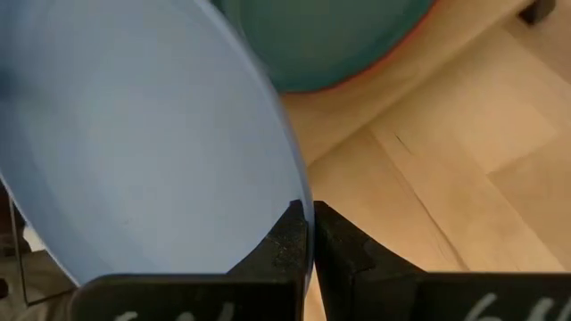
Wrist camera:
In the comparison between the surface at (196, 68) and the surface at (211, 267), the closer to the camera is the surface at (196, 68).
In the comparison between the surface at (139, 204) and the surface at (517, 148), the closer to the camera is the surface at (139, 204).
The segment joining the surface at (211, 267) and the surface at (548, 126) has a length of 8.5 in.
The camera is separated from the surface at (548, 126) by 7.0 in.
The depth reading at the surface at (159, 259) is 6.3 in.
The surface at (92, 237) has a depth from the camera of 6.7 in.
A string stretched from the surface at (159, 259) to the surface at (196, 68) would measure 4.3 in.
